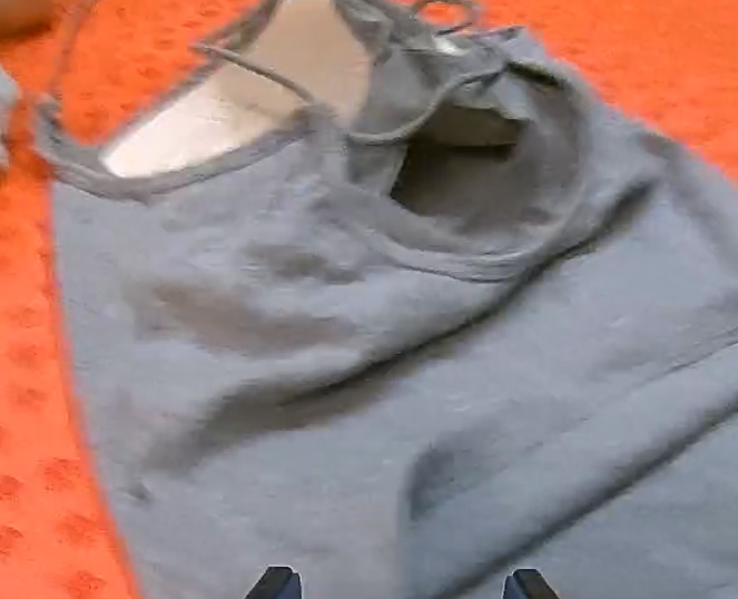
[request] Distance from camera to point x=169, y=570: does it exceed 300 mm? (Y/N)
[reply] N
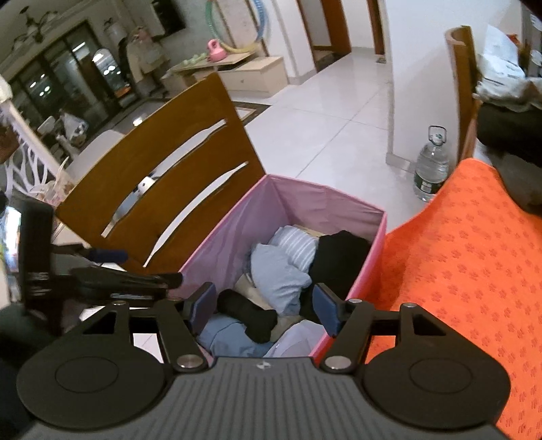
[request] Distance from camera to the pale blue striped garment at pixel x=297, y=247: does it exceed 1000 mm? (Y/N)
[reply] N
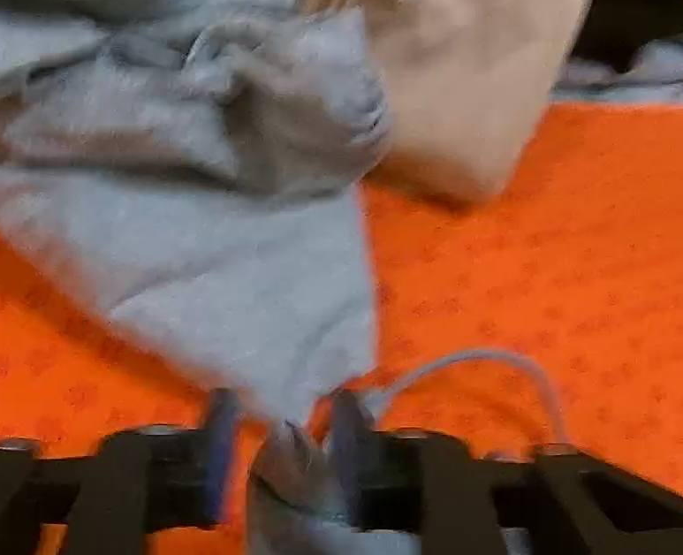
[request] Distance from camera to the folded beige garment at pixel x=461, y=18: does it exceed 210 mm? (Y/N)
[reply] Y
